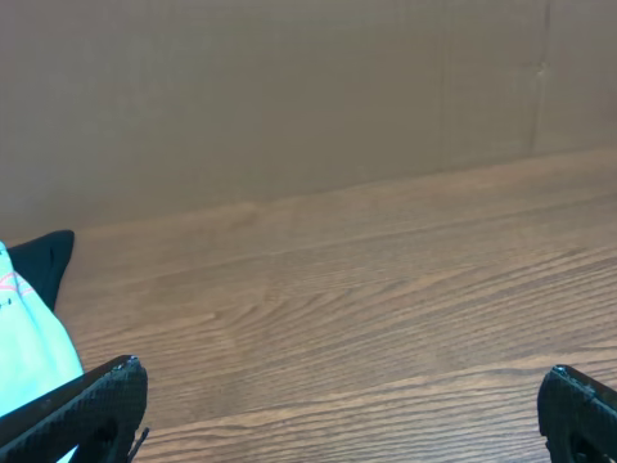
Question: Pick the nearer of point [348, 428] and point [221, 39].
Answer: point [348, 428]

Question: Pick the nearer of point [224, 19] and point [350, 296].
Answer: point [350, 296]

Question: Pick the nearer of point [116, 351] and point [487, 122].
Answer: point [116, 351]

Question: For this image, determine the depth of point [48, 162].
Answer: 58.0 centimetres

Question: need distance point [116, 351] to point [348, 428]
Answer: 22.3 centimetres

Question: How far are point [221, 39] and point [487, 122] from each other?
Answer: 38.1 centimetres

